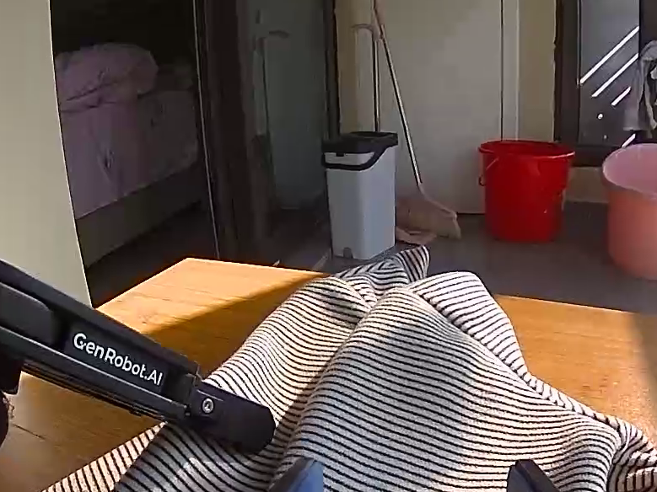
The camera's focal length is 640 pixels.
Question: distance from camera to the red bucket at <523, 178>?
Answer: Roughly 203.5 centimetres.

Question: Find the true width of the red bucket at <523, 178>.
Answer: Around 27.9 centimetres across.

